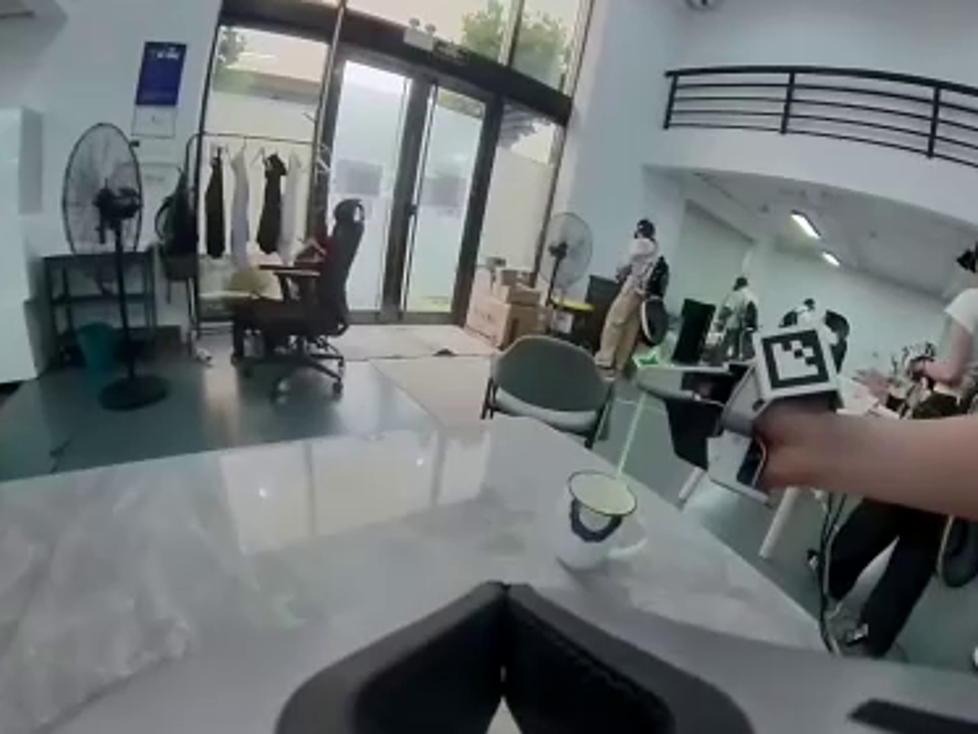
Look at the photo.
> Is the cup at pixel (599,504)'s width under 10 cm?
yep
